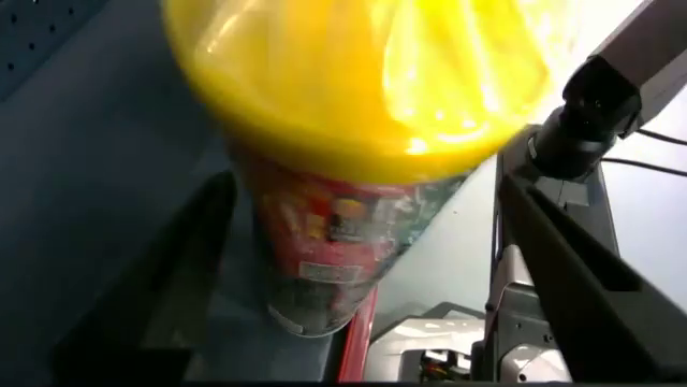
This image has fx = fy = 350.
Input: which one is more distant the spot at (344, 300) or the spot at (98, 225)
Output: The spot at (98, 225)
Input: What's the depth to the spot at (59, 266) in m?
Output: About 0.207 m
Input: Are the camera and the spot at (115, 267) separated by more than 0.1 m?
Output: Yes
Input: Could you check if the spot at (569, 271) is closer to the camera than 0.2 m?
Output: Yes
